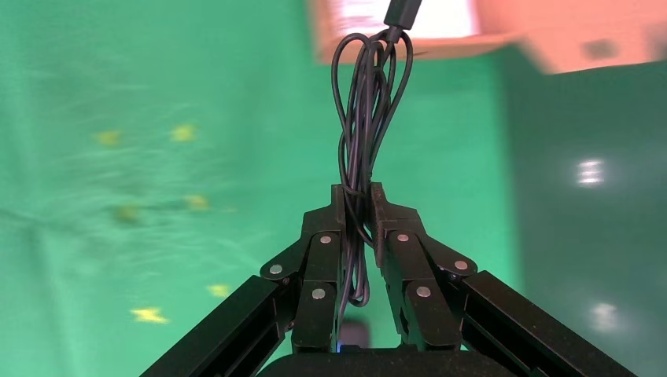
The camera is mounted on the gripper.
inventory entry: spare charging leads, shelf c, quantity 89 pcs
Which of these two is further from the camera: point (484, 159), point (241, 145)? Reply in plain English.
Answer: Point (484, 159), I'd say.
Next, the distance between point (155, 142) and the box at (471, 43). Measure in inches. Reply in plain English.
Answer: Best guess: 12.1 inches.
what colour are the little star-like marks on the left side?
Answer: they're yellow.
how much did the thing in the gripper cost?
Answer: can't tell from the photo.
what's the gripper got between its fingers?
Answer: it's holding a bundled-up cable.
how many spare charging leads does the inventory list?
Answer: 89 pcs
